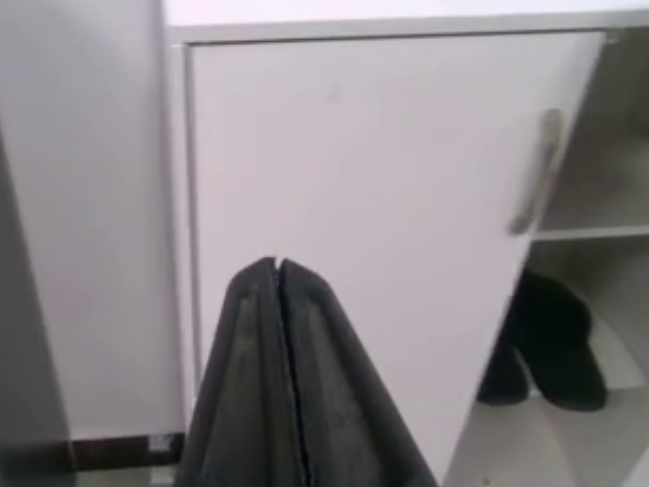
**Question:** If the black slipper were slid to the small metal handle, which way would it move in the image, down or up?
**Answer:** up

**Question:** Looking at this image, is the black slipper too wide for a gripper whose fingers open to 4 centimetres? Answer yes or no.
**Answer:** yes

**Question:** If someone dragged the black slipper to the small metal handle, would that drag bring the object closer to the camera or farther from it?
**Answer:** closer

